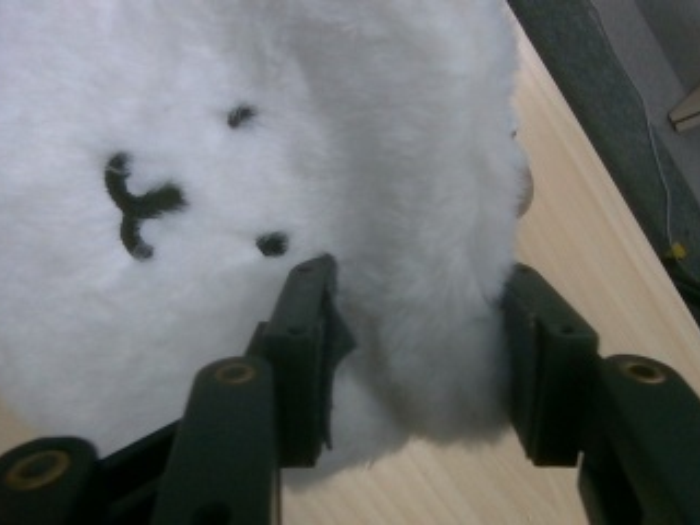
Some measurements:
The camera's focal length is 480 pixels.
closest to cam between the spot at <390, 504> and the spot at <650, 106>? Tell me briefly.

The spot at <390, 504> sits closer.

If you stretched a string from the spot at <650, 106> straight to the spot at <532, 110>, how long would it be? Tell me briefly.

About 1418 mm.

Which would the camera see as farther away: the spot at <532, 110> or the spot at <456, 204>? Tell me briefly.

Probably the spot at <532, 110>.

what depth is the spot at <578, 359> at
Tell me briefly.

72 mm or so.

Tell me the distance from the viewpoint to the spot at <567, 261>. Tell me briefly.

The depth is 301 mm.

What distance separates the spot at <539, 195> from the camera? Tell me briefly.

It's about 299 mm away.

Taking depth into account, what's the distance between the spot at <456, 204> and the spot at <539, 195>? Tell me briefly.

The distance is about 232 mm.

